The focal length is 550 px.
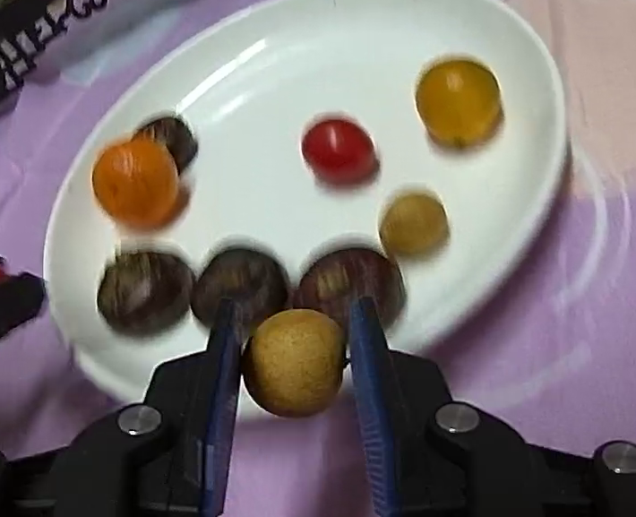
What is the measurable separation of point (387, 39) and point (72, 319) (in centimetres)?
21.7

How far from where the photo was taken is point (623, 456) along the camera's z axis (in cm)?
7.1

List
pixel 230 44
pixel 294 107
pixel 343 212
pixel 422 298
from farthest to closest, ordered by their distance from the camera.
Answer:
pixel 230 44 → pixel 294 107 → pixel 343 212 → pixel 422 298

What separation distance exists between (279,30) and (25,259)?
0.218 metres

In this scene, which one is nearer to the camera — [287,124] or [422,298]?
[422,298]

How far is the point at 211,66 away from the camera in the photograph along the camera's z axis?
321 mm

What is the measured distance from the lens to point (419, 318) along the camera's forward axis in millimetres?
186

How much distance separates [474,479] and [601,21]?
26.2cm

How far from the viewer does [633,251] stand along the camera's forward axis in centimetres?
17.7

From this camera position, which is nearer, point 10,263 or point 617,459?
point 617,459

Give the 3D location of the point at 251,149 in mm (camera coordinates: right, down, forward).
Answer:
(-35, -58, 287)

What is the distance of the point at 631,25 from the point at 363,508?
0.254m

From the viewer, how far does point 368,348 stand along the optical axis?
104 mm

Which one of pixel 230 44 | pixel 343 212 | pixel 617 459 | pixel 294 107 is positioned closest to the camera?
pixel 617 459

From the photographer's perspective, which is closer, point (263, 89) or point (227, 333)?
point (227, 333)

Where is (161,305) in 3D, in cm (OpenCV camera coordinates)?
(-6.5, 2.1, 22.6)

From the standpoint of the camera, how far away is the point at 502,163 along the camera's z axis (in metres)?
0.213

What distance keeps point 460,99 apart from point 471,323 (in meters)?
0.088

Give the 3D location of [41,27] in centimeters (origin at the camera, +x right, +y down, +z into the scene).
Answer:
(-26.1, -21.0, 43.7)

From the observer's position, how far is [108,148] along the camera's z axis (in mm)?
257

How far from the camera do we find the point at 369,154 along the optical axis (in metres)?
0.231

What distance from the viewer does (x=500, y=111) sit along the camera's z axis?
22.6 cm

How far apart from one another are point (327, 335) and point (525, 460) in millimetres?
59
